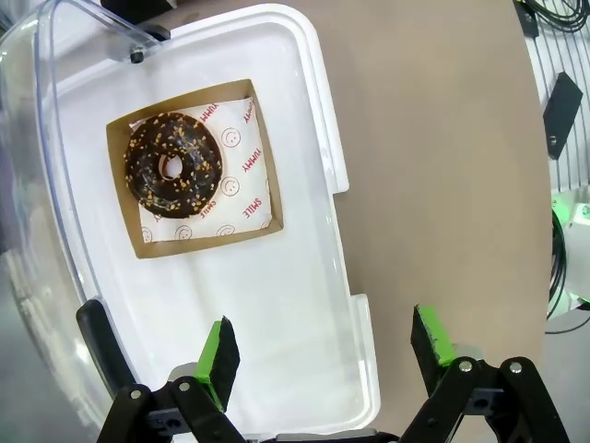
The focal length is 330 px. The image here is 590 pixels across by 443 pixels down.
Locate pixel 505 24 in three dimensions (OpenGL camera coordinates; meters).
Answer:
(0.235, 0.223, -0.268)

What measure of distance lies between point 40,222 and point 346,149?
339 mm

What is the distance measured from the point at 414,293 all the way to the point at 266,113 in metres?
0.231

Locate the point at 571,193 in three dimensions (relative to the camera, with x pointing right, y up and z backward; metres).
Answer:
(0.477, 0.055, -0.431)

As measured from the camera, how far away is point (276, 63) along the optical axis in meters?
0.273

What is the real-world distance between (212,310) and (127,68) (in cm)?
25.8

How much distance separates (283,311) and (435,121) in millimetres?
240

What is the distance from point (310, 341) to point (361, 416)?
11.7cm

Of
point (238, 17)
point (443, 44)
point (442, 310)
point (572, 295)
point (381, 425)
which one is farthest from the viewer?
point (572, 295)

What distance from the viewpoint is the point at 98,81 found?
27.3 centimetres

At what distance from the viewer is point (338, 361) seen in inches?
13.30

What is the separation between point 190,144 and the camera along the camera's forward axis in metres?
0.264

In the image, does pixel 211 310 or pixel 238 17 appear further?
pixel 211 310

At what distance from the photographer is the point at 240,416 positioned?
1.160ft

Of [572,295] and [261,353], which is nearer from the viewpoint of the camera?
[261,353]

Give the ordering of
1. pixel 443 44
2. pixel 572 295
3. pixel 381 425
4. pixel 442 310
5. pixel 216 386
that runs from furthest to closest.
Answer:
pixel 572 295 → pixel 381 425 → pixel 442 310 → pixel 443 44 → pixel 216 386

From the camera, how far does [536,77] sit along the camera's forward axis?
40.9 cm

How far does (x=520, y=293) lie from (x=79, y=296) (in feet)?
1.676

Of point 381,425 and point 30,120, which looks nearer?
point 30,120

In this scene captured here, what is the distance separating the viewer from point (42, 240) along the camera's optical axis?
0.301 metres

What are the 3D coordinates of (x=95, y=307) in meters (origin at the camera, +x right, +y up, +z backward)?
(-0.087, -0.036, -0.125)

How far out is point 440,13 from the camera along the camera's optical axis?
27.0 cm

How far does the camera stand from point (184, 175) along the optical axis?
27.1cm
